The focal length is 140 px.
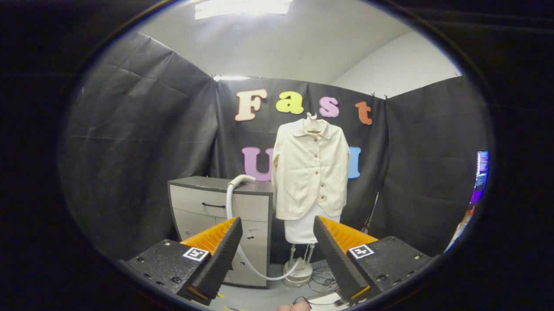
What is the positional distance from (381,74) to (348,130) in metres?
0.991

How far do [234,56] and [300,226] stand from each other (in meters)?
2.137

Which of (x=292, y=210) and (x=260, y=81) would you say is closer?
(x=292, y=210)

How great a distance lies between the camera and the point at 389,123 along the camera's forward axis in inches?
42.70

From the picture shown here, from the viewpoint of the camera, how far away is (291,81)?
3.701 ft

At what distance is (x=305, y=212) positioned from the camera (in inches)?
26.73

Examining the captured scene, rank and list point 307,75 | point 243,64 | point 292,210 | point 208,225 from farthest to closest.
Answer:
point 307,75 > point 243,64 > point 292,210 > point 208,225

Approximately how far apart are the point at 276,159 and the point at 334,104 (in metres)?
0.825

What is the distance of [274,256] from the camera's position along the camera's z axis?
993 mm

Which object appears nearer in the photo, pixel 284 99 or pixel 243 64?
pixel 284 99

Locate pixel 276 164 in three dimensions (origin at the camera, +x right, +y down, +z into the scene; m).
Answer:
(-0.001, 0.052, 0.745)

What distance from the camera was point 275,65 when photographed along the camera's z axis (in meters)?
1.536

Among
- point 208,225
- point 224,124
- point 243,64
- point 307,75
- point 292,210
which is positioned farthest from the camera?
point 307,75

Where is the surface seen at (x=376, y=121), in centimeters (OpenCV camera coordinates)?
(96.2, -39.0, 112.1)

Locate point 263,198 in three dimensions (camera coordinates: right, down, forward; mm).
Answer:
(-56, 202, 564)

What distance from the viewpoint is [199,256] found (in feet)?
0.197

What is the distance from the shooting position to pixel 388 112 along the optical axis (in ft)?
3.547

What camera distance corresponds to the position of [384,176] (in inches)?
43.32

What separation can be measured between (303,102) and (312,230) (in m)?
1.064

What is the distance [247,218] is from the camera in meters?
0.558

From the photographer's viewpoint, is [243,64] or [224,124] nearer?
[224,124]

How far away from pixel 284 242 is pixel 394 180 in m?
1.171

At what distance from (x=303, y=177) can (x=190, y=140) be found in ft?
2.407
